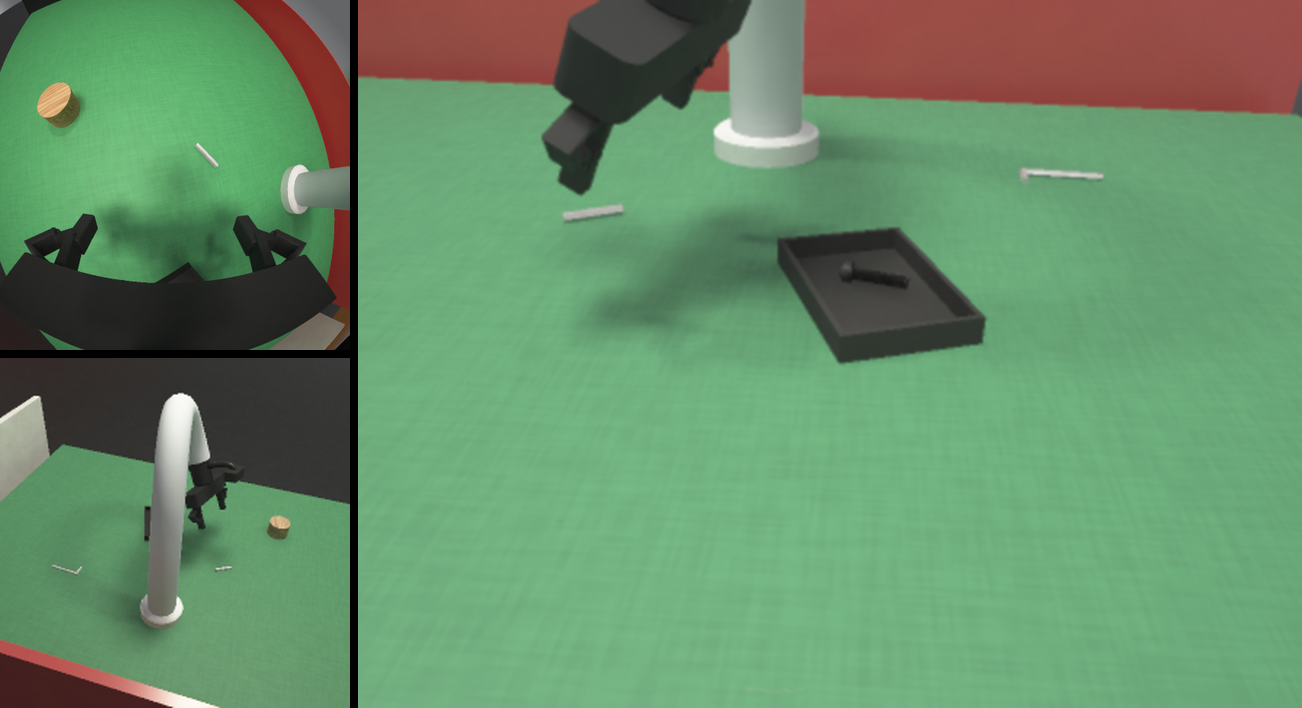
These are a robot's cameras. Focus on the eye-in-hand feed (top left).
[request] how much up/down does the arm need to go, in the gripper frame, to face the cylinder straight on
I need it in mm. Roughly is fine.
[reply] Up by 97 mm
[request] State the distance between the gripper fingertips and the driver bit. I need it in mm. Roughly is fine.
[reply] 122 mm
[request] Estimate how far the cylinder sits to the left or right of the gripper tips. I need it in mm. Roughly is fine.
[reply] Left by 132 mm
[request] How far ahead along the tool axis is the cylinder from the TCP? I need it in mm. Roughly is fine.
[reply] 79 mm
